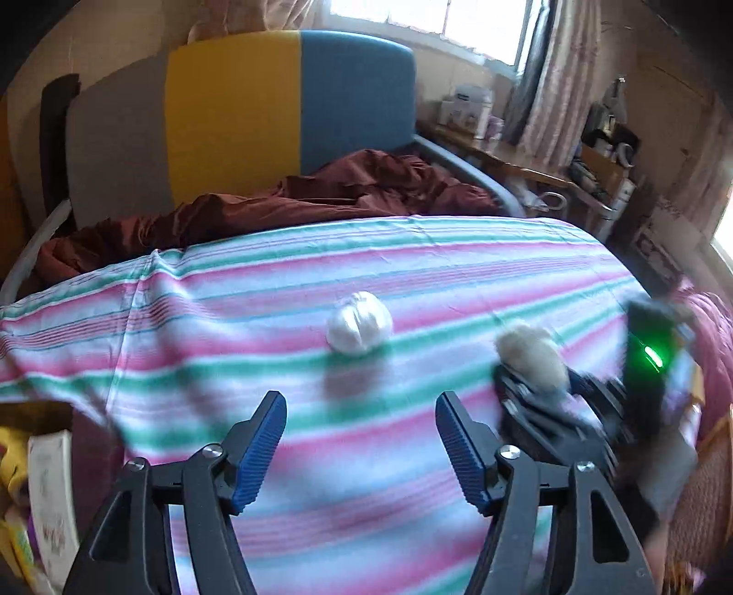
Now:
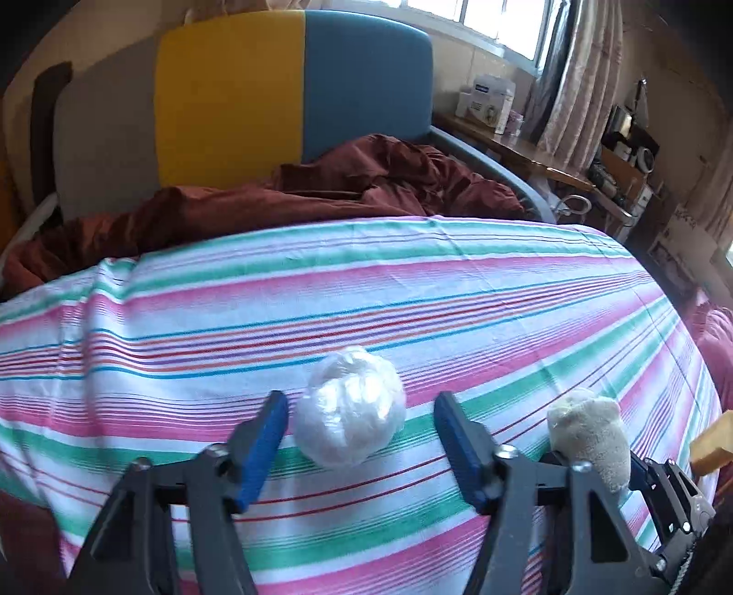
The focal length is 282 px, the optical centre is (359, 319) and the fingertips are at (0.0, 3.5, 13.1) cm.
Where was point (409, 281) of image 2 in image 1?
[394, 260]
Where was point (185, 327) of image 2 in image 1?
[239, 290]
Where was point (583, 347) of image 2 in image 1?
[531, 306]
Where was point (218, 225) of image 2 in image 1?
[251, 224]
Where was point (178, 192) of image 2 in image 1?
[217, 198]
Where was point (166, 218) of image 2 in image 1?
[203, 219]
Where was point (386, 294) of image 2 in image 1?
[377, 268]
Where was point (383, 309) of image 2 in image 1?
[375, 277]
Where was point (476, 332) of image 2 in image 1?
[441, 291]
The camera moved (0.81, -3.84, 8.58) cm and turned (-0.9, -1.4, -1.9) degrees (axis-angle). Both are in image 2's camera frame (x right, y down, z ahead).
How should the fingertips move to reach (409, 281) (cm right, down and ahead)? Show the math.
Same point in image 1: (394, 260)
Lens distortion: small
With the camera's turn undone = (394, 260) rotated by (0.9, 1.4, 1.9) degrees = (403, 256)
Disparity in y = 256 − 281 = -25 px
Pixels from centre = 256 − 319 = -63 px
Depth = (focal length × move down − pixels from centre × move ahead) ÷ disparity = (282 × (-3.84) − (-63) × 8.58) ÷ (-25) = (-1082.88 − (-540.54)) ÷ (-25) = -542.34 ÷ (-25) = 21.7 cm
Right of the camera = (x − centre x) × depth ÷ focal length = (409 − 359) × 21.7 ÷ 282 = 3.8 cm
Down from the camera = (y − centre y) × depth ÷ focal length = (281 − 319) × 21.7 ÷ 282 = -2.9 cm
From the fingertips = (right, down, depth) − fingertips = (3.8, -2.9, 21.7) − (0.0, 3.5, 13.1) = (3.8, -6.4, 8.6) cm
Between the fingers? no
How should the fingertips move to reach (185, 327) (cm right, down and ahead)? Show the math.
Same point in image 1: (239, 290)
Lens distortion: too large to triangulate
Depth ≈ 15.3 cm
Right of the camera ≈ -10.9 cm
Down from the camera ≈ 0.5 cm
From the fingertips = (right, down, depth) − fingertips = (-10.9, 0.5, 15.3) − (0.0, 3.5, 13.1) = (-10.9, -3.0, 2.2) cm
Between the fingers? no
